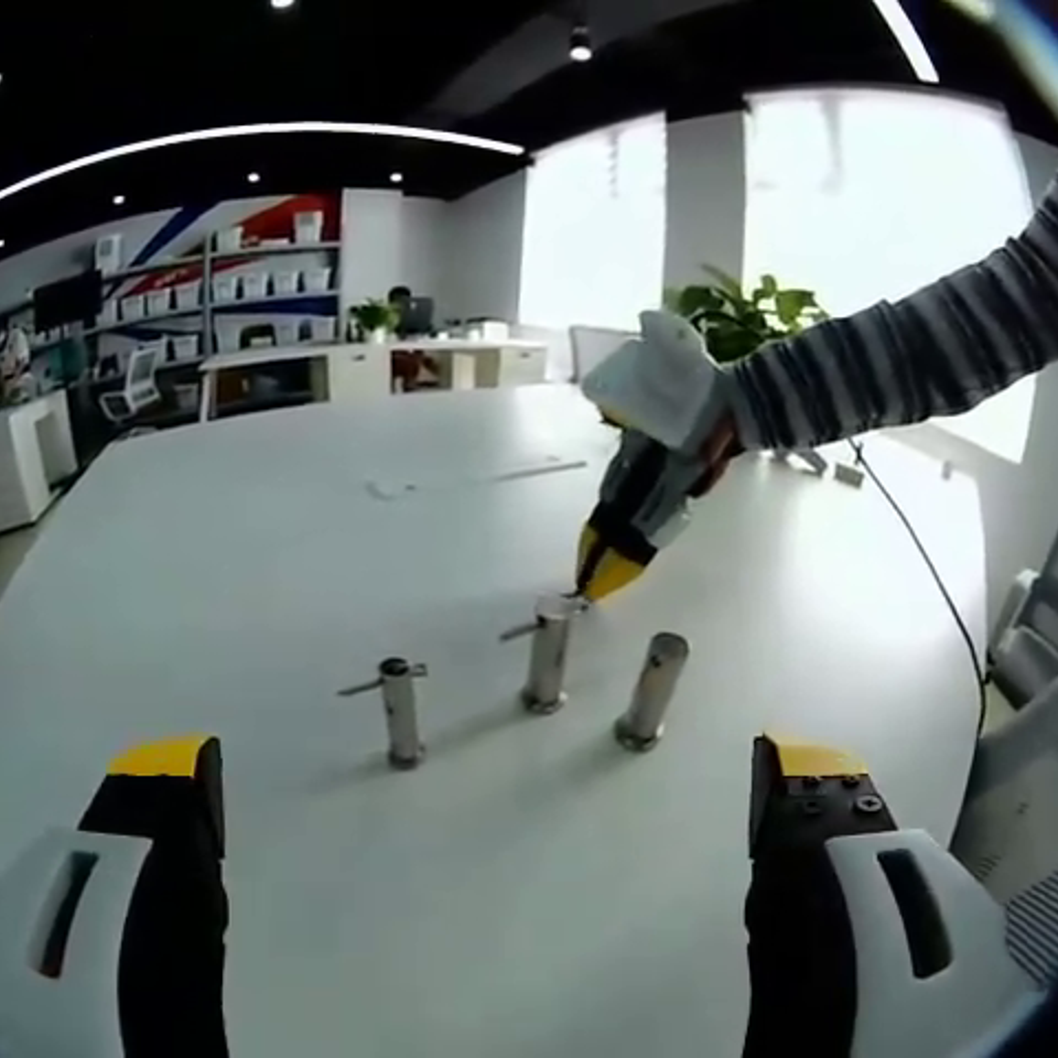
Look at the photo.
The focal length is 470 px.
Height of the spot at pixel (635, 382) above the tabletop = 16 cm
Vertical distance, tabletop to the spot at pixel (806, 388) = 18 cm
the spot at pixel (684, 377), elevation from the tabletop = 17 cm
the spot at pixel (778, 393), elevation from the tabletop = 17 cm
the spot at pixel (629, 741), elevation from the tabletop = 0 cm
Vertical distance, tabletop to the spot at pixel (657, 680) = 5 cm
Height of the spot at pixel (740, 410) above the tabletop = 16 cm
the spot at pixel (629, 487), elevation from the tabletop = 9 cm
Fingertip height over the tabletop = 9 cm
